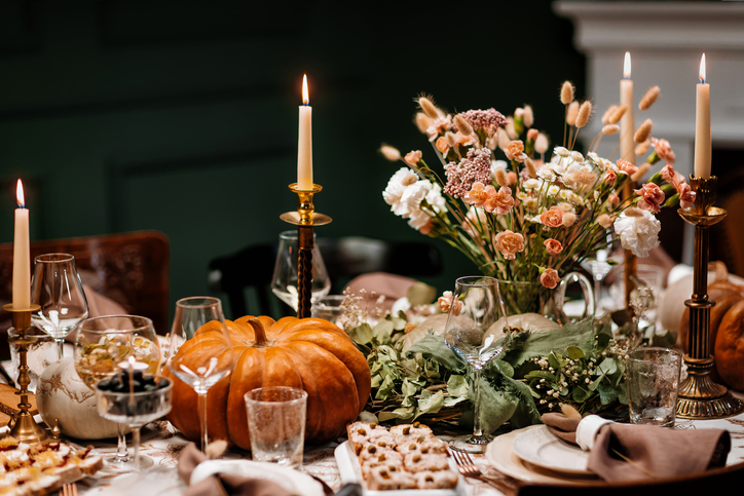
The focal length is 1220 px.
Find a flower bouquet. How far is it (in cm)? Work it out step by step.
Position in the image: (532, 192)
Opposite edges: (387, 186), (693, 201)
Apparent span = √((693 − 387)² + (201 − 186)²) = 306 px
Real span ≈ 40.8 cm
Distance from the camera = focal length × real span ÷ apparent span = 1220 × 40.8 ÷ 306 = 162.7 cm
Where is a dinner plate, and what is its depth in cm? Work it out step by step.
Position in the image: (524, 467)
Opposite edges: (487, 447), (595, 482)
Apparent span = √((595 − 487)² + (482 − 447)²) = 114 px
Real span ≈ 12.9 cm
Distance from the camera = focal length × real span ÷ apparent span = 1220 × 12.9 ÷ 114 = 138.1 cm
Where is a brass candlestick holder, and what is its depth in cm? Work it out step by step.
Position in the image: (304, 243)
Opposite edges: (304, 317), (305, 190)
Apparent span = √((305 − 304)² + (317 − 190)²) = 127 px
Real span ≈ 16.6 cm
Distance from the camera = focal length × real span ÷ apparent span = 1220 × 16.6 ÷ 127 = 159.5 cm
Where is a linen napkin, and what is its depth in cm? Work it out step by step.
Position in the image: (644, 448)
Opposite edges: (548, 427), (724, 456)
Apparent span = √((724 − 548)² + (456 − 427)²) = 178 px
Real span ≈ 19.6 cm
Distance from the camera = focal length × real span ÷ apparent span = 1220 × 19.6 ÷ 178 = 134.3 cm
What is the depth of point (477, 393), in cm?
145.7
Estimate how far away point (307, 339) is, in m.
1.50
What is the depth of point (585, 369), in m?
1.53
